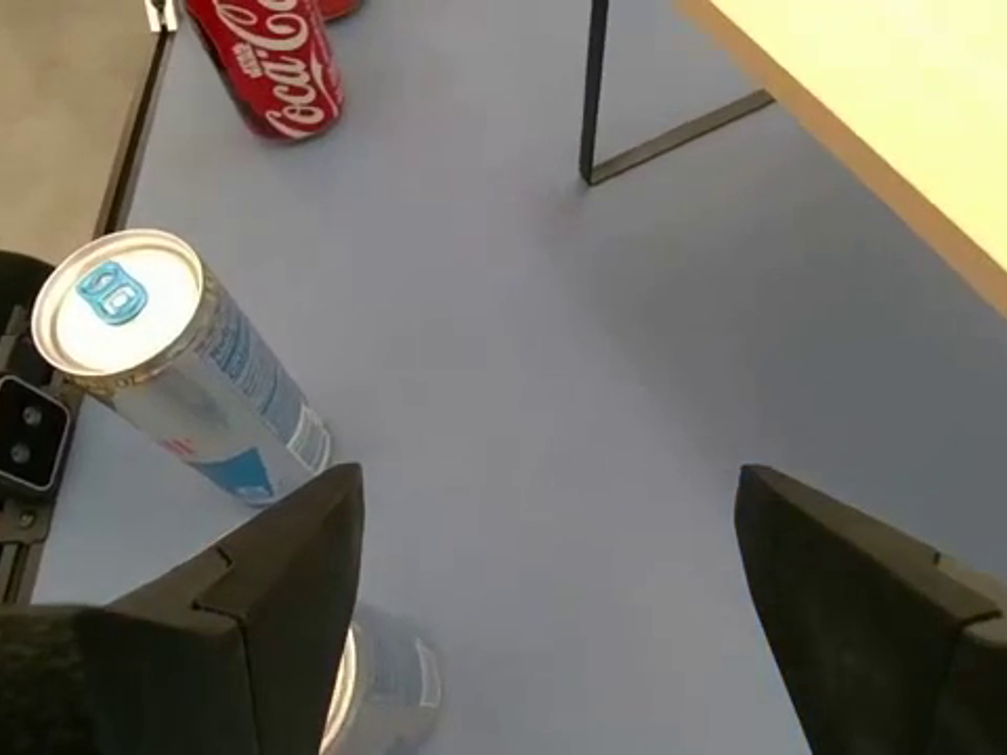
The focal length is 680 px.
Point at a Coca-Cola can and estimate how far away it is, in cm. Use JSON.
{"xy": [265, 40], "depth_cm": 34.8}
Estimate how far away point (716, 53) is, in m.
0.417
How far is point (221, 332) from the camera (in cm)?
21.0
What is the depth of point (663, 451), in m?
0.307
